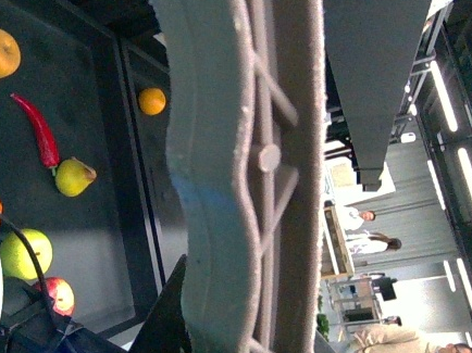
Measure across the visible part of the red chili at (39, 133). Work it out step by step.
Actual span ~ 13.8 cm
Endpoints: (22, 95), (55, 166)
Apparent span = sqrt((55 - 22)**2 + (166 - 95)**2) = 78 px
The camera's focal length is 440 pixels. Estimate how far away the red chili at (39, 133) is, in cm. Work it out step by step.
Distance = focal length * actual span / apparent span = 440 * 13.8 / 78 = 77.8 cm
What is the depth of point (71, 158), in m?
0.821
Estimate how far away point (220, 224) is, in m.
0.065
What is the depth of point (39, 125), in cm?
77.5
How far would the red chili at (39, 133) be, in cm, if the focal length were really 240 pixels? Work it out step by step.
Distance = focal length * actual span / apparent span = 240 * 13.8 / 78 = 42.5 cm
